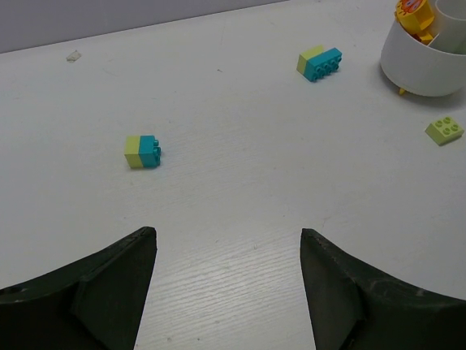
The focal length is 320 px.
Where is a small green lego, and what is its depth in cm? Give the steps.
Location: (445, 130)
Edges: (434, 140), (454, 121)
Span in the image = √((454 − 434)² + (140 − 121)²) = 28 px
True span ≈ 4.1 cm
Distance from the camera = focal length × true span ÷ span in the image = 320 × 4.1 ÷ 28 = 46.9 cm
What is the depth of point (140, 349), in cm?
33.8
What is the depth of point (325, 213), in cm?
42.1
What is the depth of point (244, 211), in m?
0.421
